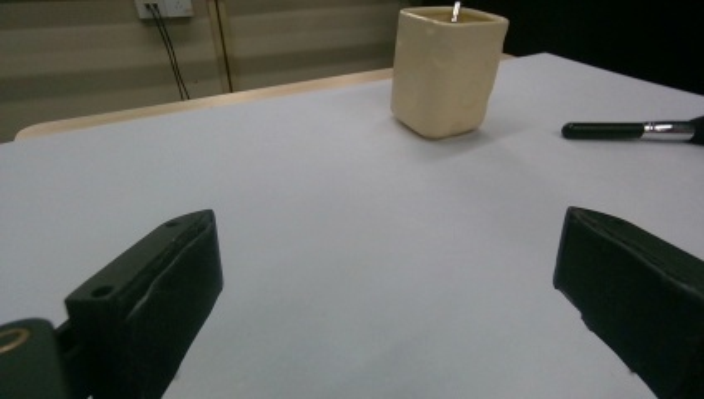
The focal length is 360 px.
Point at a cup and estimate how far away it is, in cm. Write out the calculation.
Position in the image: (449, 52)
Edges: (440, 137), (453, 23)
Size in the image = sqrt((453 - 440)^2 + (137 - 23)^2) = 115 px
Physical size: about 10.2 cm
Depth = focal length * physical size / size in the image = 360 * 10.2 / 115 = 31.9 cm
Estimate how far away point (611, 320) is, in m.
0.077
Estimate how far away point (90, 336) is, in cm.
5.8
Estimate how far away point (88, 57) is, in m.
1.168
